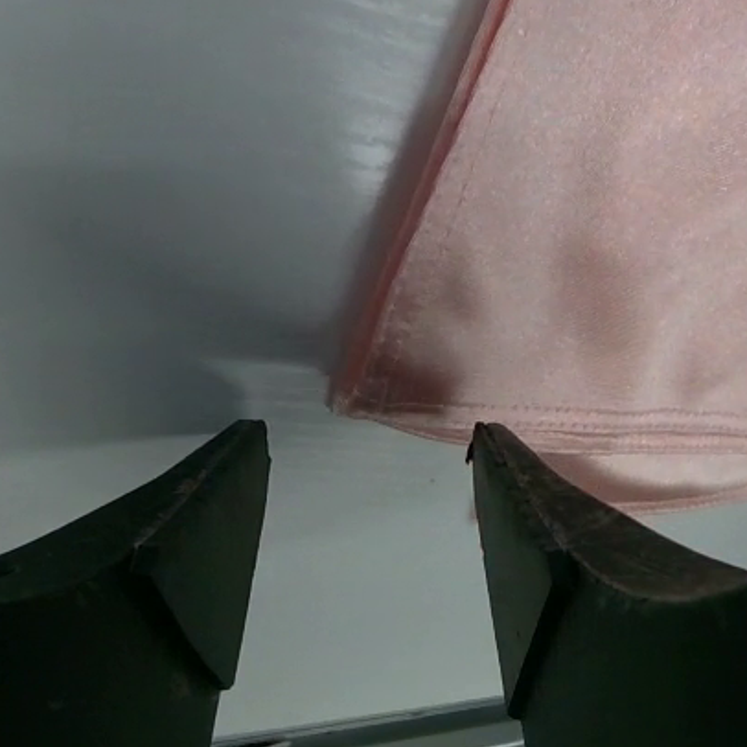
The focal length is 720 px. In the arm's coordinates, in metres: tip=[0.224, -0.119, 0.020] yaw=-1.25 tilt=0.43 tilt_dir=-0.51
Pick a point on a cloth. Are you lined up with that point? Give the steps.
Cloth: at (683, 258)
Where the gripper would land: (352, 398)
Error right in the image ≈ 0.079 m
Error up in the image ≈ 0.023 m
Image right, in the arm's axes = (cos(yaw), sin(yaw)) = (cos(-1.25), sin(-1.25)) = (0.315, -0.949)
Image up, in the arm's axes = (-sin(yaw), cos(yaw)) = (0.949, 0.315)
Move = error right * image right + error up * image up = 0.079 * (0.315, -0.949) + 0.023 * (0.949, 0.315) = (0.047, -0.068) m
Goal = tip + move = (0.224, -0.119) + (0.047, -0.068) = (0.271, -0.187) m
Length of the move = sqrt(0.047^2 + (-0.068)^2) = 0.083 m
Lined up (within 0.02 m)? 0.083 >= 0.02, so no
